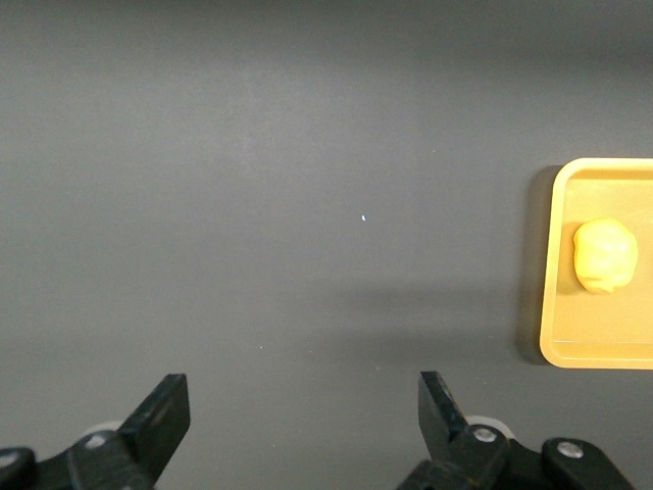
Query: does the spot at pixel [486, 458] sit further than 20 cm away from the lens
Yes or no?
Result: No.
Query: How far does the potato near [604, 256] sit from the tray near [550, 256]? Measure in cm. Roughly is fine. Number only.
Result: 6
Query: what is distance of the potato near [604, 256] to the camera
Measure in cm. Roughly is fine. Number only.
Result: 46
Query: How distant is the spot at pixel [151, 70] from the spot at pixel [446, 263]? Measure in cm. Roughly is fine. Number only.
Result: 45
